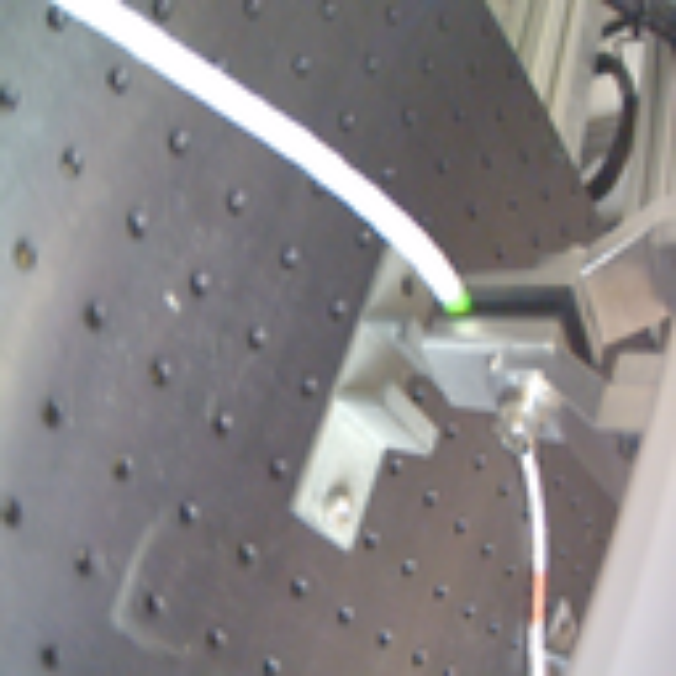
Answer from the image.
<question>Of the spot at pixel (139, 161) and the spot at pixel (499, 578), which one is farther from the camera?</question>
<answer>That's the spot at pixel (499, 578).</answer>
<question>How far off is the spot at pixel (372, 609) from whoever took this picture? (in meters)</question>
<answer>That's 0.205 m.</answer>
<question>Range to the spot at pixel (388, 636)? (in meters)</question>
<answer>Roughly 0.211 m from the viewpoint.</answer>
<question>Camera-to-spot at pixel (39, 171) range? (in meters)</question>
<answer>It's about 0.135 m away.</answer>
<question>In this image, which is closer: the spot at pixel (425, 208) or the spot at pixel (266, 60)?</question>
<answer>That would be the spot at pixel (266, 60).</answer>
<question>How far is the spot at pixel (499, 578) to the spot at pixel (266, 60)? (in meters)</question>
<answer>It comes to 0.205 m.</answer>
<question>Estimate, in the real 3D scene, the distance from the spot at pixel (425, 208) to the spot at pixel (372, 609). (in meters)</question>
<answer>It comes to 0.123 m.</answer>
